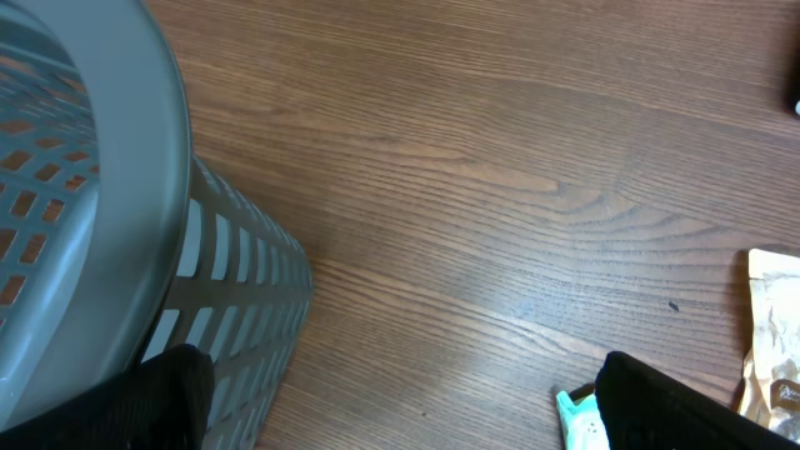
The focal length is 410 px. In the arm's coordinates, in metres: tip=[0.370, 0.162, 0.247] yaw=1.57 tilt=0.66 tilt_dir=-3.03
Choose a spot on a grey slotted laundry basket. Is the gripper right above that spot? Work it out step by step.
Grey slotted laundry basket: at (129, 226)
Spot straight below the gripper: (426, 326)
Offset right in the image ≈ -0.054 m
Offset up in the image ≈ 0.030 m
Image right, in the arm's axes = (cos(yaw), sin(yaw)) = (cos(1.57), sin(1.57)) = (0.001, 1.000)
Image up, in the arm's axes = (-sin(yaw), cos(yaw)) = (-1.000, 0.001)
Move = offset right * image right + offset up * image up = -0.054 * (0.001, 1.000) + 0.030 * (-1.000, 0.001) = (-0.030, -0.054) m
Goal = tip + move = (0.370, 0.162) + (-0.030, -0.054) = (0.340, 0.108) m
Distance to move = sqrt((-0.030)^2 + (-0.054)^2) = 0.062 m
Lined up (within 0.02 m)? 0.062 >= 0.02, so no
